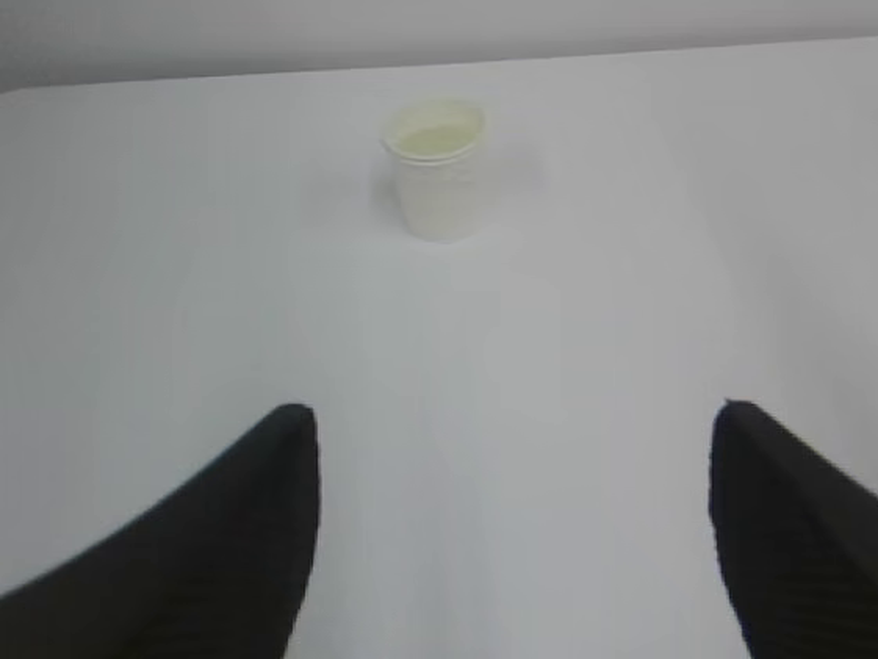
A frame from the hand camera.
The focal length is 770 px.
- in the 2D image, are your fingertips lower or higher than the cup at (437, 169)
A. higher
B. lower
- B.
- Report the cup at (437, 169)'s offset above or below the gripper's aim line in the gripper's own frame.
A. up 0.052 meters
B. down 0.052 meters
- B.
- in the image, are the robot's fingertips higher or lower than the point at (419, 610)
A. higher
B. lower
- A.
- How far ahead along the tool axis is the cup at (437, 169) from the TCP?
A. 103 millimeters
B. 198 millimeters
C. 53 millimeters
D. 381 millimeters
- D.
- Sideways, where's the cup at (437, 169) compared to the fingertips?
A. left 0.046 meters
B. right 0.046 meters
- A.
